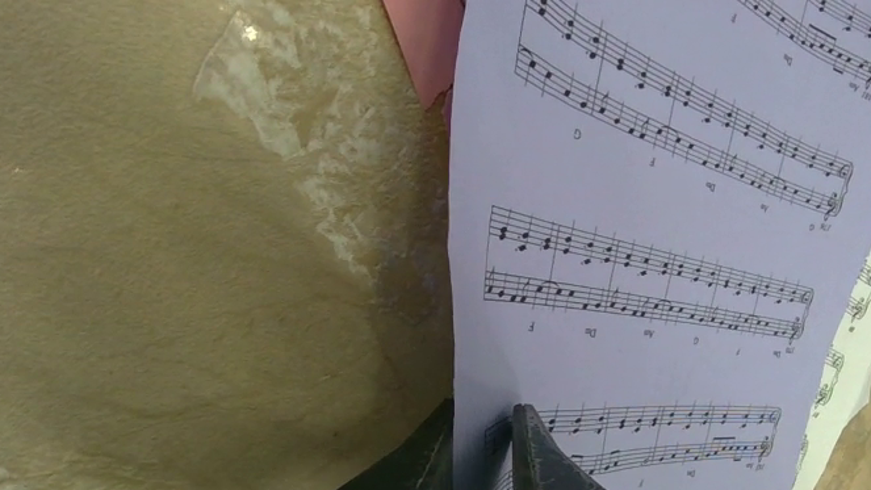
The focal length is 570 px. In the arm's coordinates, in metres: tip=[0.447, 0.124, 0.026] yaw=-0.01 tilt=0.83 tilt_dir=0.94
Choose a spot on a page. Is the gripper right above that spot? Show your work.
Page: at (679, 128)
Where the gripper would land: (469, 398)
Offset right in the image ≈ 0.069 m
Offset up in the image ≈ 0.077 m
Image right, in the arm's axes = (cos(yaw), sin(yaw)) = (cos(-0.01), sin(-0.01)) = (1.000, -0.010)
Image up, in the arm's axes = (-sin(yaw), cos(yaw)) = (0.010, 1.000)
Move = offset right × image right + offset up × image up = 0.069 × (1.000, -0.010) + 0.077 × (0.010, 1.000) = (0.070, 0.076) m
Target = tip + move = (0.447, 0.124) + (0.070, 0.076) = (0.517, 0.200) m
Length of the move = √(0.070² + 0.076²) = 0.103 m
Lined up (within 0.02 m)? 0.103 ≥ 0.02, so no
